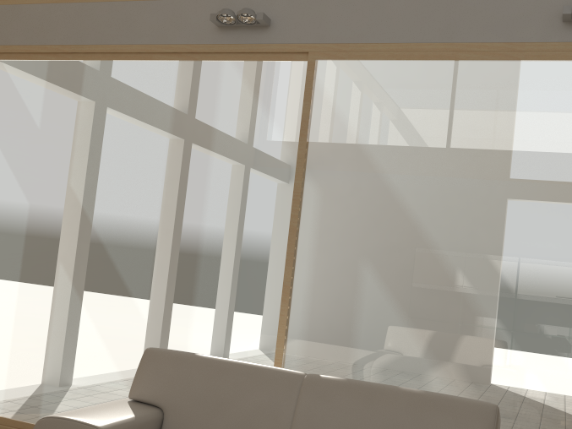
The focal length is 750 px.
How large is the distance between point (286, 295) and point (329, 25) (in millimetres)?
1643

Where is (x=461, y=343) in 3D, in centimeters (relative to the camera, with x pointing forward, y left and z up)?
(407, -95, -70)

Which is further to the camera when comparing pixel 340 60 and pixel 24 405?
pixel 24 405

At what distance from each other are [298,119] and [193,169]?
2.48 feet

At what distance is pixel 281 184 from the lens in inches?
180

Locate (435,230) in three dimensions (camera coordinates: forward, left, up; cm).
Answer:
(419, -83, -9)

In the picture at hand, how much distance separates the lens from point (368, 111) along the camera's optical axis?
14.4 ft

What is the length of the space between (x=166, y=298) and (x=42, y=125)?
157cm

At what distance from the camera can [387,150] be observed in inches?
171

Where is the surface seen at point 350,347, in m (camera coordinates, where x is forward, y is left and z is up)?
(4.28, -0.37, -0.76)

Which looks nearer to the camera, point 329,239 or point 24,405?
point 329,239

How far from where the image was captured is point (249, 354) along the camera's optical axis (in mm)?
4518

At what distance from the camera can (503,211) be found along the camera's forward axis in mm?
4076

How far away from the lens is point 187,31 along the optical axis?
488cm

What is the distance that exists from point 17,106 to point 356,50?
8.19 feet

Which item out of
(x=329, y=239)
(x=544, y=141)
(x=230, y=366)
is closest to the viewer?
(x=230, y=366)

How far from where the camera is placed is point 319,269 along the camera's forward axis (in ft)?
14.4

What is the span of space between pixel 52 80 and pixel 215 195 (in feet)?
5.05

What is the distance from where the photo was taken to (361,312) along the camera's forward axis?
428 cm

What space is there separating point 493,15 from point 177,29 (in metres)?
1.99

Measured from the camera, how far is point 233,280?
461 cm

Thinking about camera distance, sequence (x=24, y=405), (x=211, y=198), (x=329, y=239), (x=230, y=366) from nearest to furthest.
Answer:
(x=230, y=366)
(x=329, y=239)
(x=211, y=198)
(x=24, y=405)

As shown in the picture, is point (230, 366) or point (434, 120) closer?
point (230, 366)
